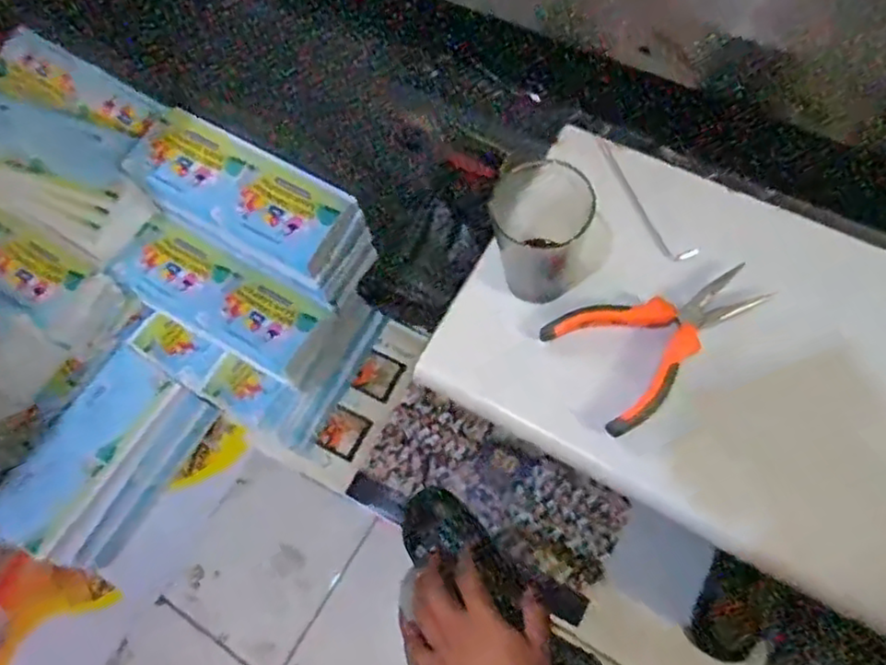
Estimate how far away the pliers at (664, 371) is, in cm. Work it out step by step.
Opposite edges: (539, 337), (772, 294)
Physical size across the line of sight ≈ 16.5 cm
Apparent size = √((772 - 539)² + (337 - 294)²) = 237 px
Focal length ≈ 660 px
Distance from the camera = focal length × physical size / apparent size = 660 × 16.5 / 237 = 45.9 cm
